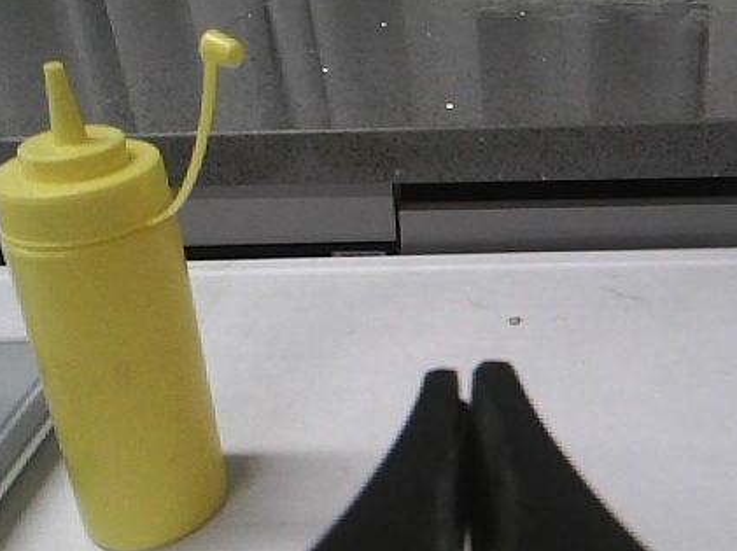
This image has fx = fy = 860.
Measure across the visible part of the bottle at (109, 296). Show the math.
Real size ~ 17.6 cm
Edges: (99, 545), (116, 128)
Size in pixels = sqrt((116 - 99)**2 + (545 - 128)**2) = 417 px
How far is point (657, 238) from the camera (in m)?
0.608
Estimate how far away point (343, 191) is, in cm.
60.6
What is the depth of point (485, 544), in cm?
8.7
